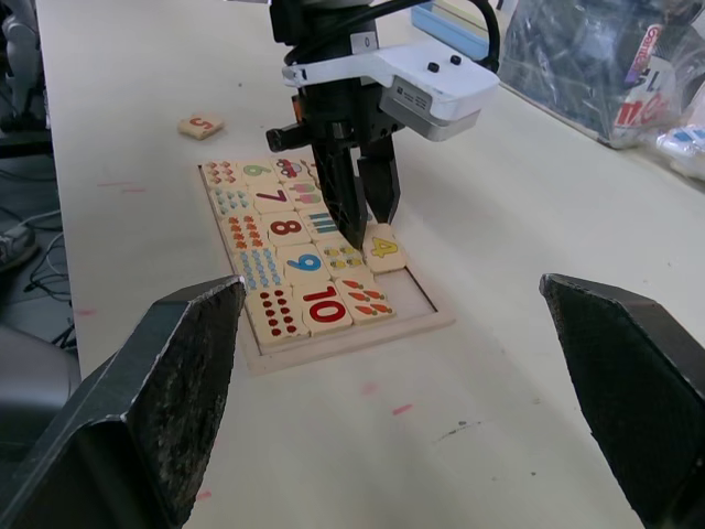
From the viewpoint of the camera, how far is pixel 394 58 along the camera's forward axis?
7.96 inches

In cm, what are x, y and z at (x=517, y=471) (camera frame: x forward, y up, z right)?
(20.2, -10.0, 7.9)

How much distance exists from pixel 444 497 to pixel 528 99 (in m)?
0.57

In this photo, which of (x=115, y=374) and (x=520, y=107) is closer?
(x=115, y=374)

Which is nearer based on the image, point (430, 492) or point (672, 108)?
point (430, 492)

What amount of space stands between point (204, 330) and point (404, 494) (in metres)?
0.15

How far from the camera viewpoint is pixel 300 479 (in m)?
0.18

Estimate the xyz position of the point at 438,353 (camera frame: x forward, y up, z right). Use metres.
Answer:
(0.246, -0.053, 0.050)

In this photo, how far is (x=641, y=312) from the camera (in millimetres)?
72

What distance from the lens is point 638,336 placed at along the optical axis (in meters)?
0.07

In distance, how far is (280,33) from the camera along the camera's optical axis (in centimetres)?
22.0

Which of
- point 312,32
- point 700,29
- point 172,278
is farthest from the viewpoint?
point 700,29

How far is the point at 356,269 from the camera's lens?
0.913 ft

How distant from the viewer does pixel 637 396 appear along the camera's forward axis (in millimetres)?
69

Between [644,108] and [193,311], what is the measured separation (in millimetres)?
593

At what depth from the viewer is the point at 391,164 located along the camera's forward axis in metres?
0.28

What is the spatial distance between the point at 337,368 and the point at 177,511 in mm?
163

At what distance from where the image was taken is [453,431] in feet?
0.69

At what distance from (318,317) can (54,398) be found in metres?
0.30

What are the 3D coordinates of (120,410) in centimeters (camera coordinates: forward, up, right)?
(5.5, -1.9, -3.0)

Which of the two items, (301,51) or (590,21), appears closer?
(301,51)

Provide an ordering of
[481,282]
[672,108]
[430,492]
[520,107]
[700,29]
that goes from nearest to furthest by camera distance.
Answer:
[430,492] < [481,282] < [700,29] < [672,108] < [520,107]

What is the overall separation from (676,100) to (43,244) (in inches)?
58.30
